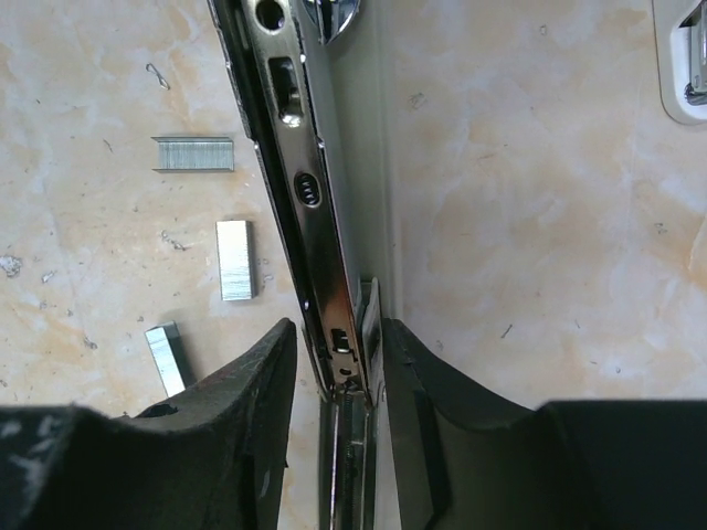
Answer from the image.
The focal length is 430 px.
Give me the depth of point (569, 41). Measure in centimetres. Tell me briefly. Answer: The range from the camera to point (569, 41) is 18.2 centimetres.
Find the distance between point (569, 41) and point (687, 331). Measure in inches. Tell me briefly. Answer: A straight line from point (569, 41) to point (687, 331) would be 5.5 inches long.
